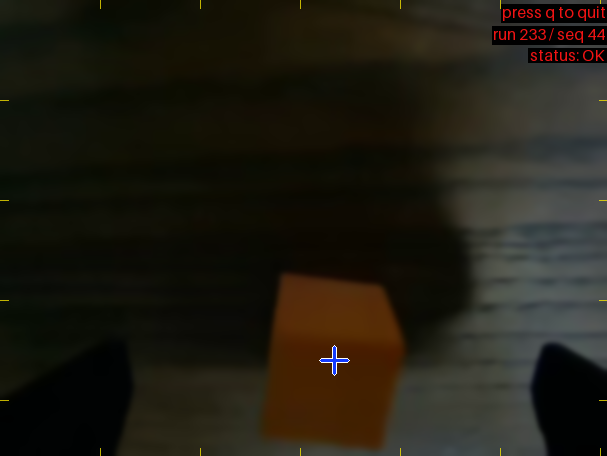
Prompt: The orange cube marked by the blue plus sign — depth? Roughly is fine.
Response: Its depth is about 3 in.

